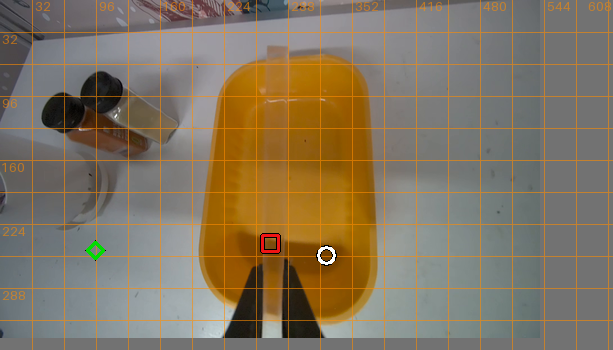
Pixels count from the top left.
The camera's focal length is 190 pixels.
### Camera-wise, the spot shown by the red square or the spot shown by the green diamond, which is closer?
the spot shown by the red square

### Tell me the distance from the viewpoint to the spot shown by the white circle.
8.7 inches

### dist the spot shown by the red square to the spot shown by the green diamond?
13.3 inches

